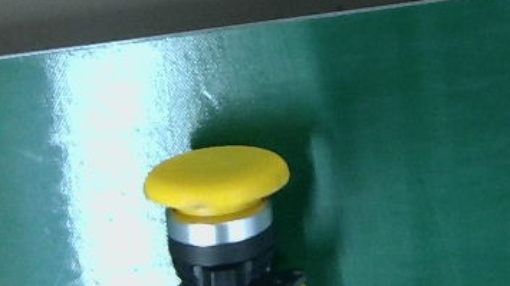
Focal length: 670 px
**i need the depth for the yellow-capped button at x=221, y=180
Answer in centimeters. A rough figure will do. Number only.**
18

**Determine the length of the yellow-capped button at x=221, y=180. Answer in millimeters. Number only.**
40

